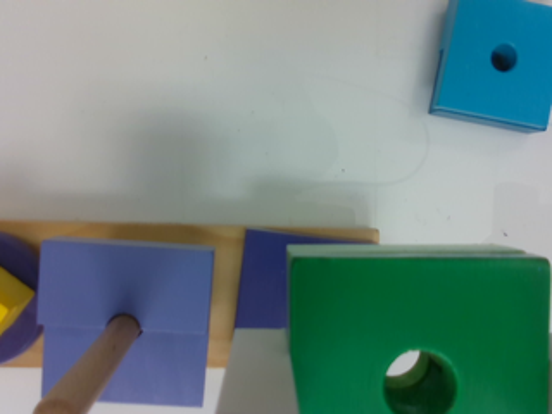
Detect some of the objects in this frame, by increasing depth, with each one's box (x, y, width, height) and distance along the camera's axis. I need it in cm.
1. blue square block: [38, 238, 176, 169]; 24.0 cm
2. purple rectangular block: [38, 238, 176, 95]; 24.0 cm
3. purple rectangular block: [41, 326, 168, 81]; 25.1 cm
4. yellow block: [0, 267, 34, 68]; 27.3 cm
5. dark purple round block: [0, 233, 43, 131]; 28.8 cm
6. purple rectangular block: [235, 229, 115, 100]; 29.9 cm
7. wooden peg board: [0, 221, 380, 146]; 31.3 cm
8. blue square block: [430, 0, 122, 133]; 32.6 cm

